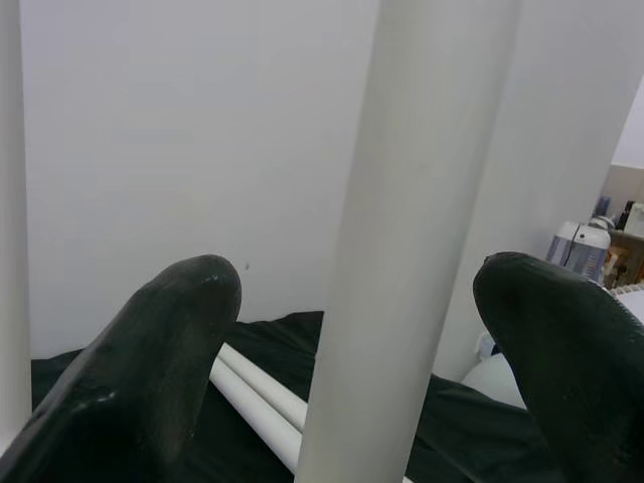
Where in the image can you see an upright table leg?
(413, 231)

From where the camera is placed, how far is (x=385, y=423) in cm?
10.0

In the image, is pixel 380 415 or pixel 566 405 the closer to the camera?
pixel 566 405

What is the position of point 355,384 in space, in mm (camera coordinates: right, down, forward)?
(7, 35, 99)

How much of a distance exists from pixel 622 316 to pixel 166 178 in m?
0.467

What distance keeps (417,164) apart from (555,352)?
0.047 m

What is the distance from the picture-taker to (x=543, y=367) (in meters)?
0.073

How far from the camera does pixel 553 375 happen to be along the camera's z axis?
7.0 cm

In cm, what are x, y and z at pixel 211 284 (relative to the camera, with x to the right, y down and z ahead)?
(-2.4, 0.9, 8.3)

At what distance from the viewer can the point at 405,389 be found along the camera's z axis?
100 millimetres

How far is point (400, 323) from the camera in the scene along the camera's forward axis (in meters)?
0.097

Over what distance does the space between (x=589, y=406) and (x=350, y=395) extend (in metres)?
0.052

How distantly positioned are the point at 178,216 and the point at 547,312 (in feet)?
1.535

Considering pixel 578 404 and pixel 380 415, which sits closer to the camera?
pixel 578 404

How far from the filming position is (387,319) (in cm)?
9.7

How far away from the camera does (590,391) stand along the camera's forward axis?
0.063 m

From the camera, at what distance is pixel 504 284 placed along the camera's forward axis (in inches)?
3.46

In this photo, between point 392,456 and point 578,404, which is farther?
point 392,456
